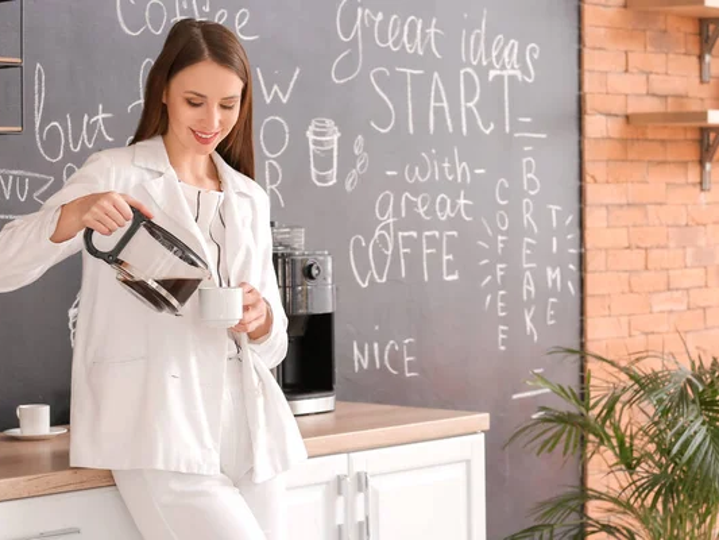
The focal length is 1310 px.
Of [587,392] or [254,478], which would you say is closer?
[254,478]

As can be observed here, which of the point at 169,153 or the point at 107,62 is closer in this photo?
the point at 169,153

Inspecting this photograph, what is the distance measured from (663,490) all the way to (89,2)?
6.58 ft

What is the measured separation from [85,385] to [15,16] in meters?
1.05

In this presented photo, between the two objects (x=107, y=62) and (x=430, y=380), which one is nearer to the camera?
(x=107, y=62)

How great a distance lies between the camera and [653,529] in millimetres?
3630

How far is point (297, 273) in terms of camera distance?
3163 millimetres

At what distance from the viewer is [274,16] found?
3548 mm

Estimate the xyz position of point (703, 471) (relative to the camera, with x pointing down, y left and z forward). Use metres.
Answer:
(0.53, -0.90, 3.44)

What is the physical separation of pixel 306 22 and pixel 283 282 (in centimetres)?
86

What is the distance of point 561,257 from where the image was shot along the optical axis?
4.33 metres

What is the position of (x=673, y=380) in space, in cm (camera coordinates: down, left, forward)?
(30, -85, 355)

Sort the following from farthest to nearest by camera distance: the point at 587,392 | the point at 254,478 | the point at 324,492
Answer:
the point at 587,392 → the point at 324,492 → the point at 254,478

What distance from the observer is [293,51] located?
11.8ft

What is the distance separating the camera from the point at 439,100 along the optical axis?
3.96 meters

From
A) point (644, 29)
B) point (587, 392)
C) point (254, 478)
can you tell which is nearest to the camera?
point (254, 478)

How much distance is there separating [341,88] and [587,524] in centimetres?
160

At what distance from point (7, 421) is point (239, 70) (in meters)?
1.10

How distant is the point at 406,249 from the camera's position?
3897 mm

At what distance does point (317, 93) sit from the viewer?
12.0ft

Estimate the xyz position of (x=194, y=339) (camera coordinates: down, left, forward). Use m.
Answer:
(0.13, 0.30, 2.40)

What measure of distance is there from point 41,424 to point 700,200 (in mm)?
2750

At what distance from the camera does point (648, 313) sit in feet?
14.9
